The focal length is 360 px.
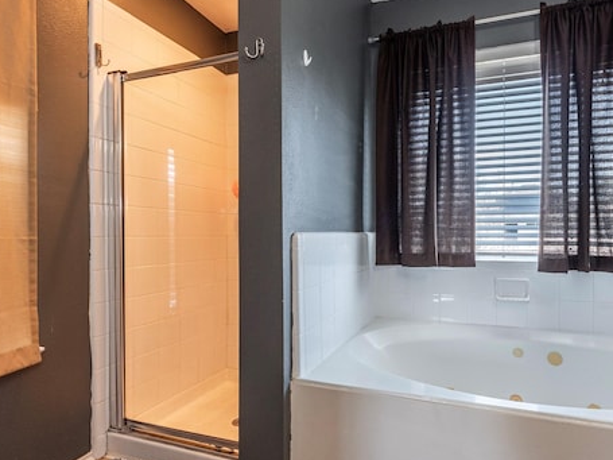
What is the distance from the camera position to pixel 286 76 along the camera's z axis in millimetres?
1250

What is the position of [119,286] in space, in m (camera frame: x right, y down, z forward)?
(-0.91, 0.28, 1.91)

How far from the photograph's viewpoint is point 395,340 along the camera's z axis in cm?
177

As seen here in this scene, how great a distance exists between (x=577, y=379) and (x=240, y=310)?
153 centimetres

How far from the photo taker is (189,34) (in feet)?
7.91

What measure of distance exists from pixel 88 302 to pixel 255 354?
0.98 m

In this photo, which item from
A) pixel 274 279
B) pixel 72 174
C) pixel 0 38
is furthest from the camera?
pixel 72 174

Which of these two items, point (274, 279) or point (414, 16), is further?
point (414, 16)

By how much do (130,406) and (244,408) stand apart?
959mm

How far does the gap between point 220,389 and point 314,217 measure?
160 centimetres

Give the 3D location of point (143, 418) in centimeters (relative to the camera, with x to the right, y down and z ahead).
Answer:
(-84, 99, 200)

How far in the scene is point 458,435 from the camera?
1.00 metres

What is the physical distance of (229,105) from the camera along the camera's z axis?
8.53 ft

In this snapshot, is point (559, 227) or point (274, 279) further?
point (559, 227)

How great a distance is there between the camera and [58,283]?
1669 millimetres

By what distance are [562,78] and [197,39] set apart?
2.16 m

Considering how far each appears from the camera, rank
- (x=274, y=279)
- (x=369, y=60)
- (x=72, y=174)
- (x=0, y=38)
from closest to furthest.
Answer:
(x=274, y=279) < (x=0, y=38) < (x=72, y=174) < (x=369, y=60)

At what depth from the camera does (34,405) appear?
158cm

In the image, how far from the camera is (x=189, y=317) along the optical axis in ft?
7.77

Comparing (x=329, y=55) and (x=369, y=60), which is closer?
(x=329, y=55)

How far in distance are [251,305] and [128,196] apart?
43.4 inches

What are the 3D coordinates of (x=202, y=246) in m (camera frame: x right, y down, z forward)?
(-0.66, 0.11, 2.47)

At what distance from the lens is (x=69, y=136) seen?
68.1 inches
